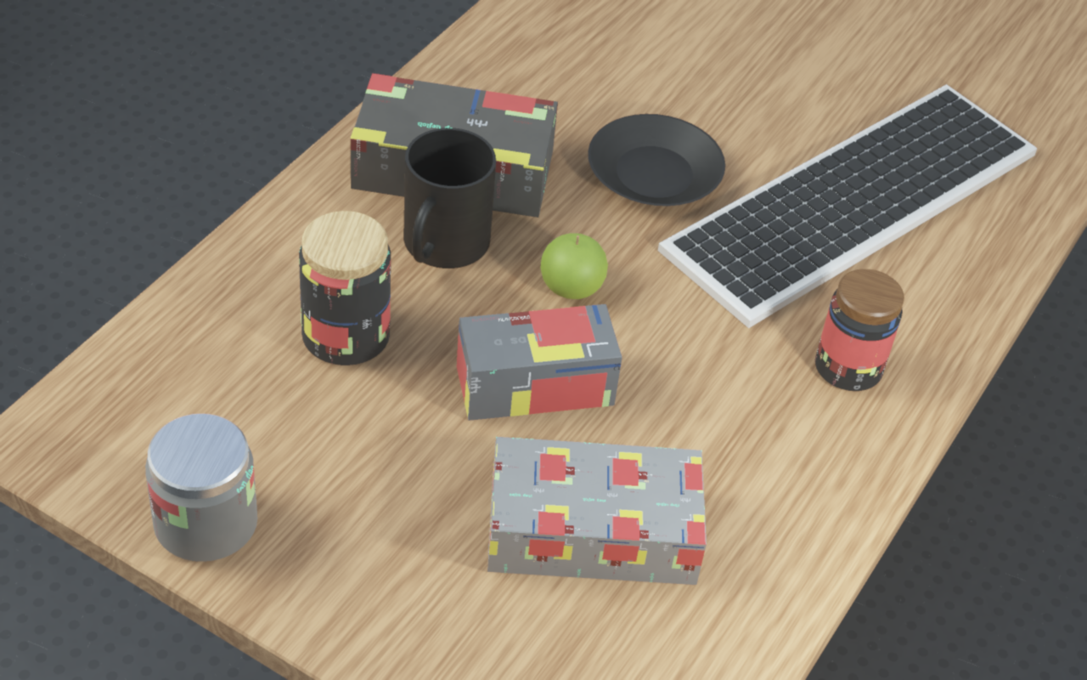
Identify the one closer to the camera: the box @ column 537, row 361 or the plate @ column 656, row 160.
box

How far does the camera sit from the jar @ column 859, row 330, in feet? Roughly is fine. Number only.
5

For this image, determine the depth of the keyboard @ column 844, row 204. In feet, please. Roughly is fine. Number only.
6

